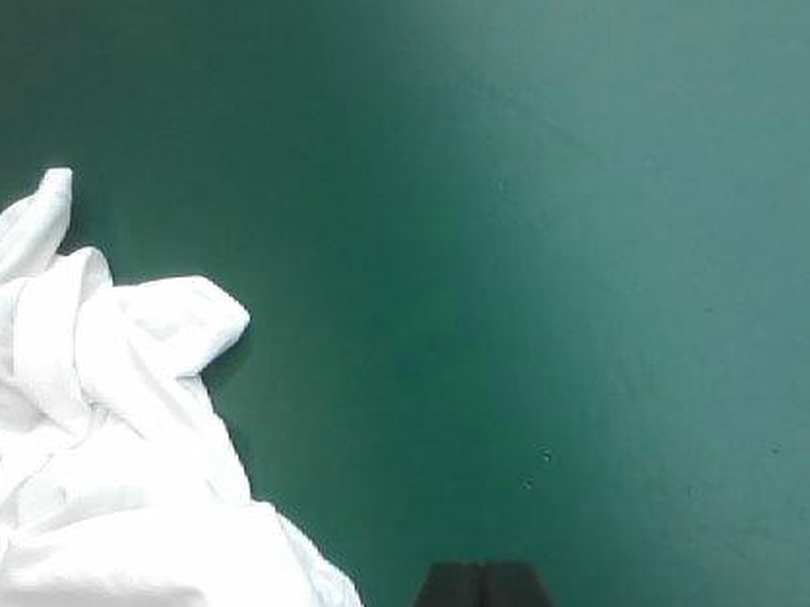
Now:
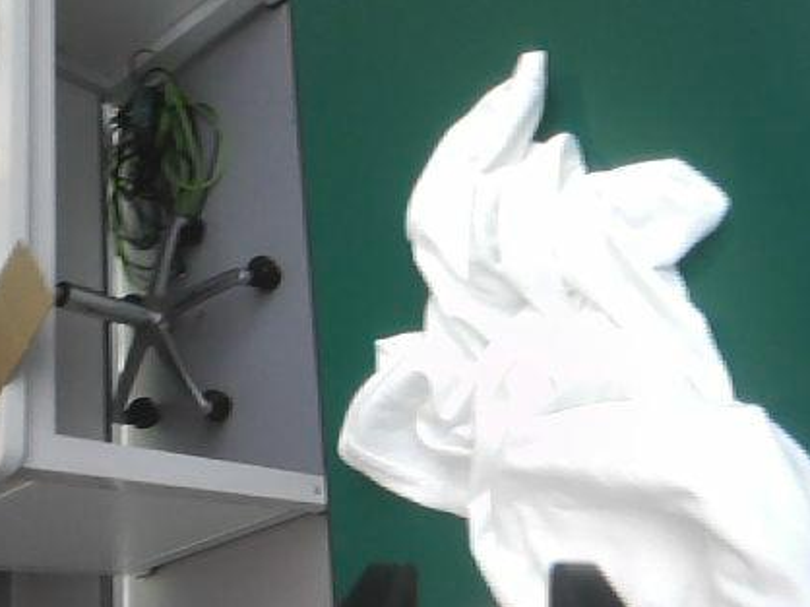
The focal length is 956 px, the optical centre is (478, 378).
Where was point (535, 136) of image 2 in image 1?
[59, 250]
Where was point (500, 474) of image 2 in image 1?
[4, 597]
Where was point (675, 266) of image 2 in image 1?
[197, 376]
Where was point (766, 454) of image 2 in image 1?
[272, 547]
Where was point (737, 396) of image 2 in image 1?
[253, 496]
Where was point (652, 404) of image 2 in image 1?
[167, 508]
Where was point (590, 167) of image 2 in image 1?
[116, 281]
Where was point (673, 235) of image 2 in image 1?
[196, 346]
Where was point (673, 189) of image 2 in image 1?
[196, 302]
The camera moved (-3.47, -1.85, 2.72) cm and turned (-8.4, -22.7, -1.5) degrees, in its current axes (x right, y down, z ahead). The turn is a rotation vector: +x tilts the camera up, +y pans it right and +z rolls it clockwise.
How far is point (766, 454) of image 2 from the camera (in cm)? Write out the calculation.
Same point in image 1: (272, 547)
Lens distortion: small
With the camera's turn undone = (272, 547) rotated by (8.4, 22.7, 1.5) degrees = (654, 402)
Disparity in x = 654 - 766 = -112 px
Pixels from centre = 654 - 478 = 176 px
Depth = (focal length * move right - pixels from centre * move ahead) / disparity = (956 * (-3.47) - 176 * 2.72) / (-112) = (-3317.32 - 478.72) / (-112) = -3796.04 / (-112) = 33.9 cm
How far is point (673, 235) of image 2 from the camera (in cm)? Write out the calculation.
Same point in image 1: (196, 346)
Lens distortion: small
With the camera's turn undone = (196, 346) rotated by (8.4, 22.7, 1.5) degrees = (585, 203)
Disparity in x = 585 - 673 = -88 px
Pixels from centre = 585 - 478 = 107 px
Depth = (focal length * move right - pixels from centre * move ahead) / disparity = (956 * (-3.47) - 107 * 2.72) / (-88) = (-3317.32 - 291.04) / (-88) = -3608.36 / (-88) = 41.0 cm
